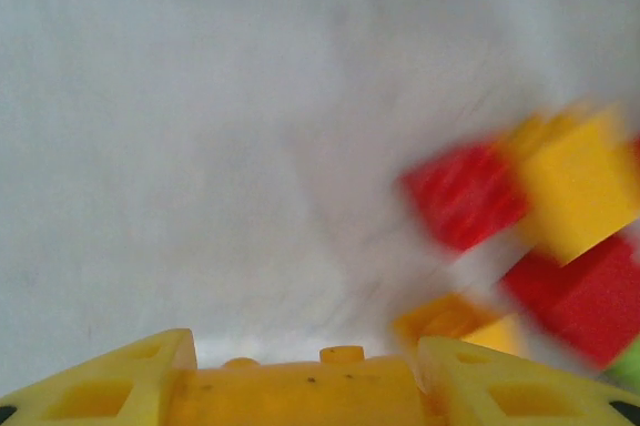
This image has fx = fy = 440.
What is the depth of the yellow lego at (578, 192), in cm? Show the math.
Physical span ≈ 4.6 cm
Opposite edges: (539, 116), (602, 238)
Span in the image = √((602 − 539)² + (238 − 116)²) = 137 px
Distance = focal length × physical span / span in the image = 440 × 4.6 / 137 = 14.8 cm
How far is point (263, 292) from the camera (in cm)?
15.8
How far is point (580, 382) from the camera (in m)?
0.07
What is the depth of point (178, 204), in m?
0.15
